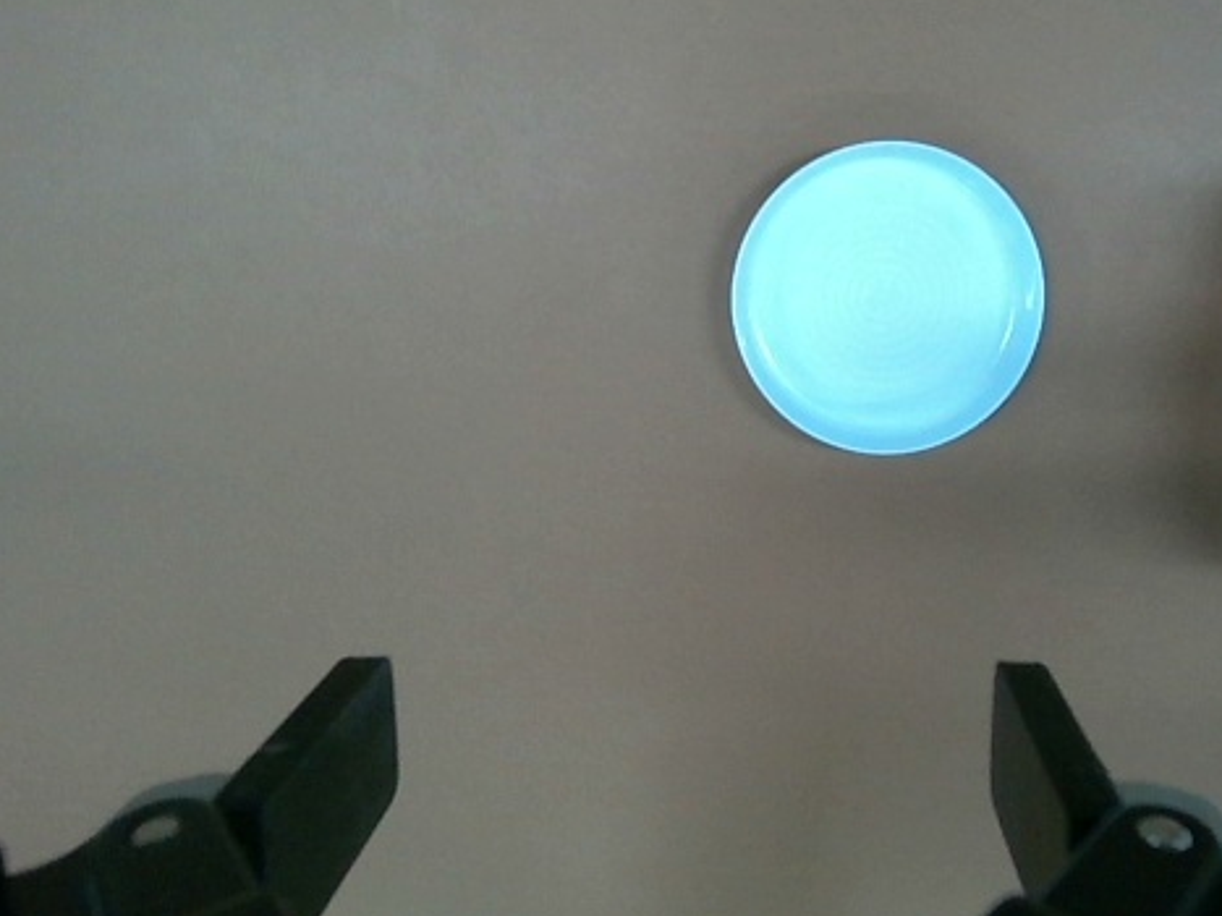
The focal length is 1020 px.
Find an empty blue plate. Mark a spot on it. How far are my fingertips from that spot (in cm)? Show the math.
Where the fingertips would meet: at (693, 719), depth ~ 16.4 cm
Empty blue plate: at (888, 299), depth ~ 61.6 cm
Ahead = object depth - fingertip depth = 61.6 - 16.4 = 45.2 cm
Right of the fingertips ~ 9.0 cm
Down from the fingertips ~ -8.4 cm
Distance = sqrt(ahead**2 + right**2 + down**2) = sqrt(45.2**2 + 9.0**2 + (-8.4)**2) = 46.8 cm
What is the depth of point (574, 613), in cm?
63.4
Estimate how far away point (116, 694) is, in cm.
62.9
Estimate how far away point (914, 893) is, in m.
0.662
